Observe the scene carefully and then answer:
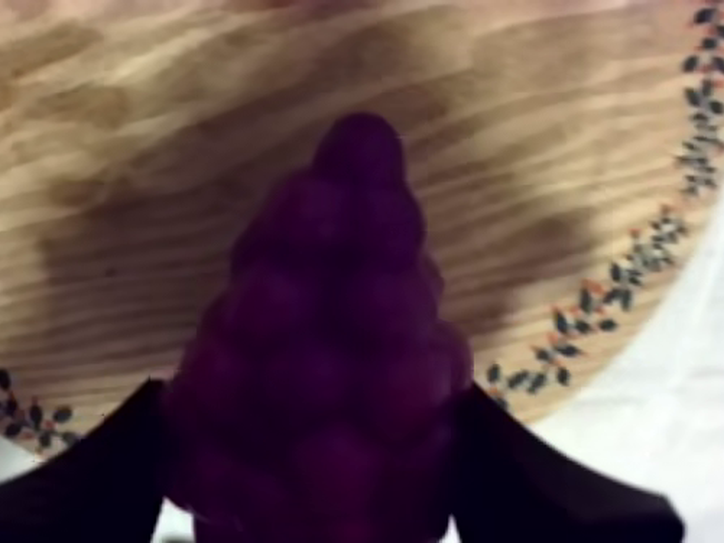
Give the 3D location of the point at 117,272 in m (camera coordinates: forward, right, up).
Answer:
(0.144, -0.067, 0.000)

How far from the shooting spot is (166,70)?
0.126m

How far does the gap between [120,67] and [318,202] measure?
0.066 m

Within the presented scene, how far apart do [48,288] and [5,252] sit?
0.017 m

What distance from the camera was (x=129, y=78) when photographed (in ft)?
0.410

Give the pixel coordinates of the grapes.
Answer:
[325,275]

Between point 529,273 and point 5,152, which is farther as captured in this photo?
point 529,273

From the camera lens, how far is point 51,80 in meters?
0.120

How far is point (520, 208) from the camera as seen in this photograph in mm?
155

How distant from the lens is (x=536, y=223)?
0.515 feet

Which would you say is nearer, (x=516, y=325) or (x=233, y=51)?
(x=233, y=51)

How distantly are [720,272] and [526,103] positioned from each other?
113 millimetres

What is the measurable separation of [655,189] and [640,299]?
37mm

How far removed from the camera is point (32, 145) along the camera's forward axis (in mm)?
126

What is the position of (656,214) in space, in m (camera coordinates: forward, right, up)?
(0.158, 0.093, 0.018)

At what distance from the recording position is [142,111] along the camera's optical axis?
0.129 meters

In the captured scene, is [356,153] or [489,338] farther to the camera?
[489,338]

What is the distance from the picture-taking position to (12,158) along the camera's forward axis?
0.412 ft
